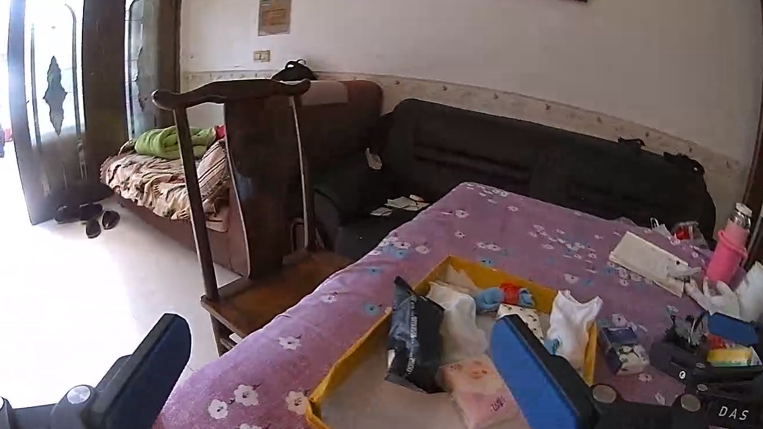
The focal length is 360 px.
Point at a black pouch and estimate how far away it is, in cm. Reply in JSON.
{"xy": [416, 347], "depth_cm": 30.5}
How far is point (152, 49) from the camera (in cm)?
262.7
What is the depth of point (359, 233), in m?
1.408
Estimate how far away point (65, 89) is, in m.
2.038
